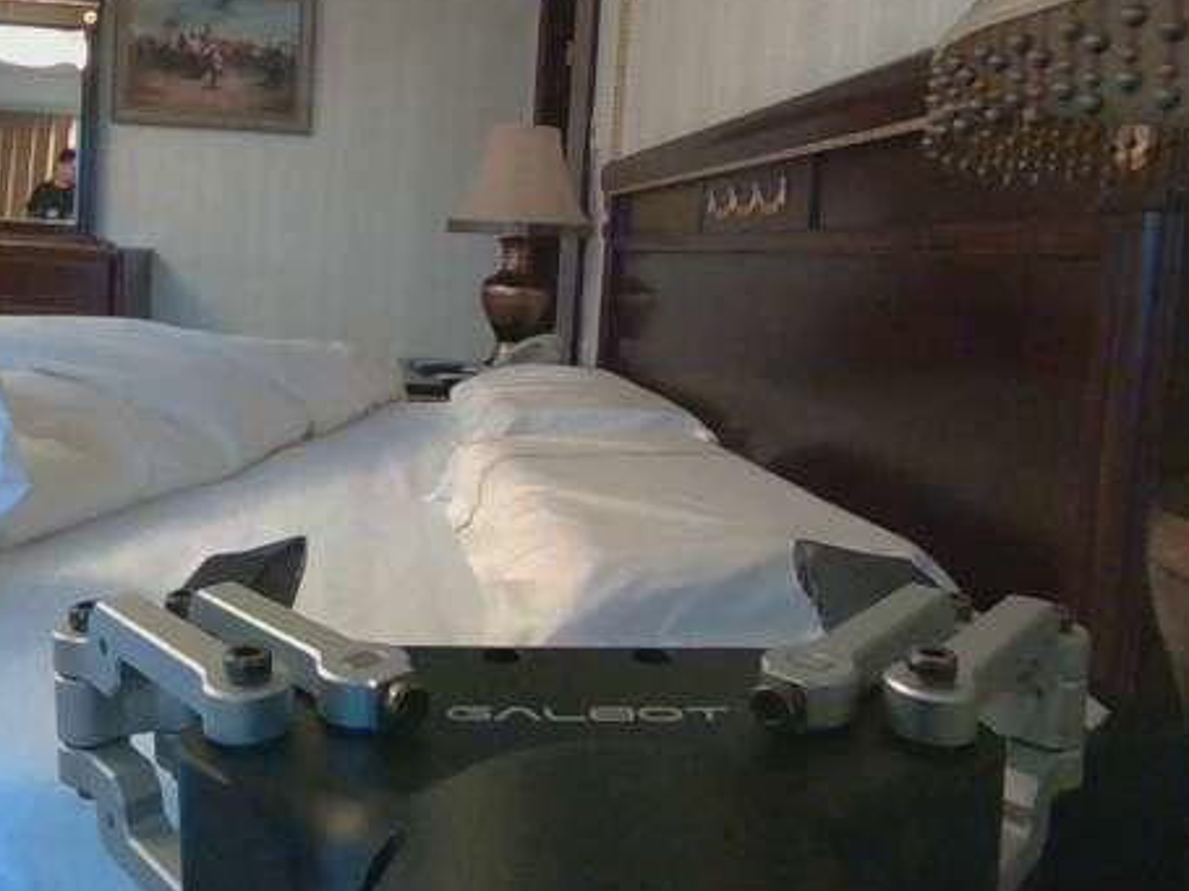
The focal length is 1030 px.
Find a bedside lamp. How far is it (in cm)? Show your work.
Position in the image: (518, 199)
Endpoints: (489, 139), (548, 312)
Apparent span = sqrt((548 - 489)^2 + (312 - 139)^2) = 183 px
Real span ≈ 52.6 cm
Depth = focal length * real span / apparent span = 1030 * 52.6 / 183 = 296.1 cm
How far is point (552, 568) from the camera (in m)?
0.919
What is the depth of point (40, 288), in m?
3.616
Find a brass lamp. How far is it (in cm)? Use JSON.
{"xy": [1161, 35], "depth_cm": 31.8}
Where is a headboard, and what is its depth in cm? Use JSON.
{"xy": [981, 367], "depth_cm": 99.8}
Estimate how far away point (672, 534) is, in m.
0.947
